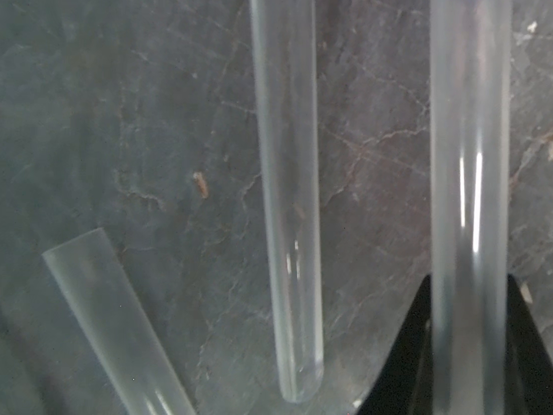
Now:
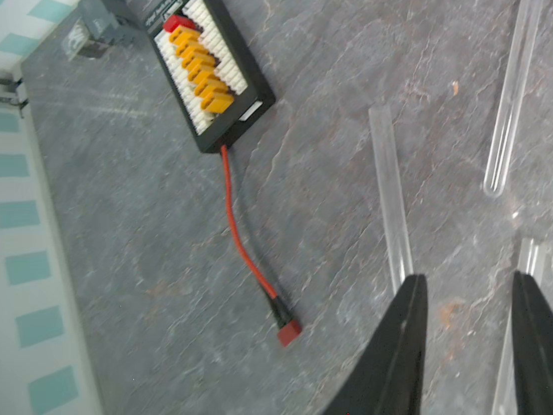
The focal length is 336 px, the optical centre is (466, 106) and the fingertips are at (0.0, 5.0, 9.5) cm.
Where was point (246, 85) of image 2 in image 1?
out of view
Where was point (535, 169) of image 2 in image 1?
[376, 335]
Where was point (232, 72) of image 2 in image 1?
out of view
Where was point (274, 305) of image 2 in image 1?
out of view
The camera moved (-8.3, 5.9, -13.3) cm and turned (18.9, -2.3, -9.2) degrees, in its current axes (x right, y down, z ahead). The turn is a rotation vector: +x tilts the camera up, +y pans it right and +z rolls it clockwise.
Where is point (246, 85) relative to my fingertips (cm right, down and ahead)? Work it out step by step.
Match in image 1: out of view, so can't triangulate
Depth ≈ 26.4 cm
Right of the camera ≈ -17.4 cm
Down from the camera ≈ -1.5 cm
From the fingertips = (right, down, depth) − fingertips = (-17.4, -1.5, 26.4) − (0.0, 5.0, 9.5) = (-17.4, -6.5, 16.9) cm
Would the fingertips close on that exact spot? no
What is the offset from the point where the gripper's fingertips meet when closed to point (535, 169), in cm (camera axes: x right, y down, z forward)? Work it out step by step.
Match in image 1: (376, 335)
Lens distortion: small
Without the rotation = (376, 335) rotated by (-18.9, 2.3, 9.2) degrees = (303, 521)
Shift in y = 521 − 169 = 352 px
Pixels from centre = 521 − 106 = 415 px
Depth = (focal length × move down − pixels from centre × move ahead) / shift = (336 × 5.9 − 415 × (-13.3)) / 352 = (1982.4 − (-5519.5)) / 352 = 7501.9 / 352 = 21.3 cm
Right of the camera ≈ 4.3 cm
Down from the camera ≈ 3.8 cm
From the fingertips = (right, down, depth) − fingertips = (4.3, 3.8, 21.3) − (0.0, 5.0, 9.5) = (4.3, -1.2, 11.8) cm
Would the fingertips close on that exact spot? no
